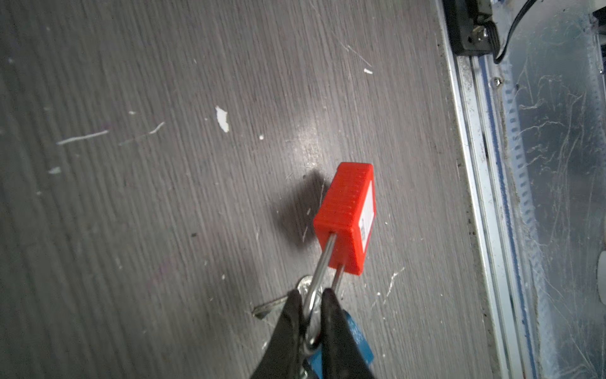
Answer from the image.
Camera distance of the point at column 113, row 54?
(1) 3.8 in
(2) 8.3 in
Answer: 1
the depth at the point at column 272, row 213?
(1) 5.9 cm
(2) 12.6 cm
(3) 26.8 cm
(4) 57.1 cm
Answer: 2
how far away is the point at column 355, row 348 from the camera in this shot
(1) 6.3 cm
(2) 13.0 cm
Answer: 1
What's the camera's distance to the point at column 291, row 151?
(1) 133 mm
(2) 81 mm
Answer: 1
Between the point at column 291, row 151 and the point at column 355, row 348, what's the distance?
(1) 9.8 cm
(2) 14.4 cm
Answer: 1
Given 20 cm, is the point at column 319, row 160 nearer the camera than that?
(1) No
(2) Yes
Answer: 2
